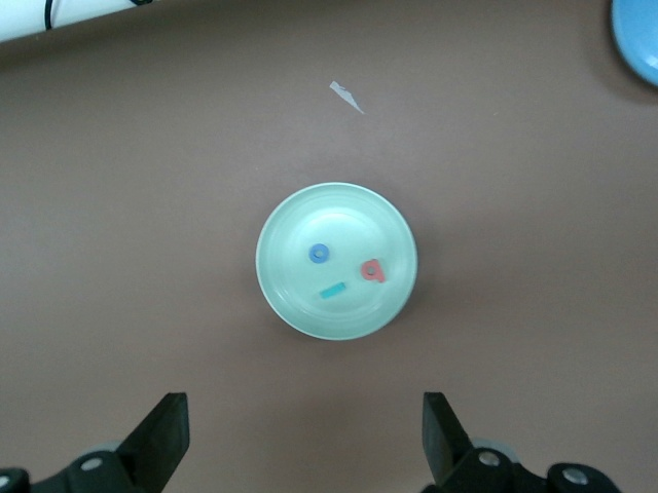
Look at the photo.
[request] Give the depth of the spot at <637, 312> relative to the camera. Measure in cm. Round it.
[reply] 51 centimeters
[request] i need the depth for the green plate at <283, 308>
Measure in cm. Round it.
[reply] 51 centimeters
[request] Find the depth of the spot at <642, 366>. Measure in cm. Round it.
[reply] 52 centimeters
